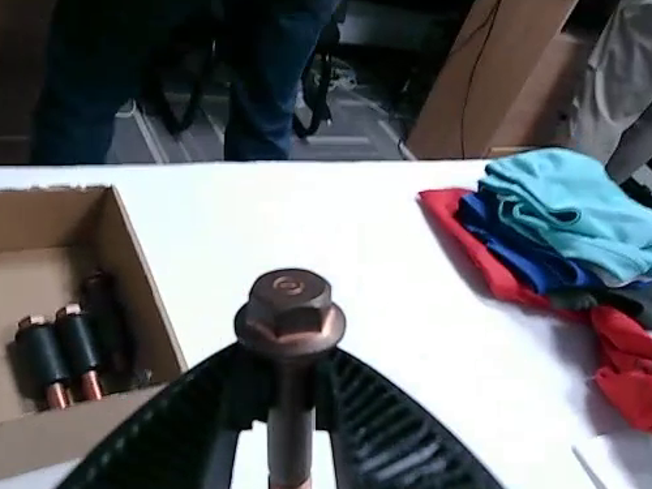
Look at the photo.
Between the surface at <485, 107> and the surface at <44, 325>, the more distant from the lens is the surface at <485, 107>.
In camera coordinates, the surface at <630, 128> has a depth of 182.3 cm.
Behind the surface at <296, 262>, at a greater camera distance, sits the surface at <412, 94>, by 208.9 cm.
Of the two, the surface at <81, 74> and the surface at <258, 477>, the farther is the surface at <81, 74>.
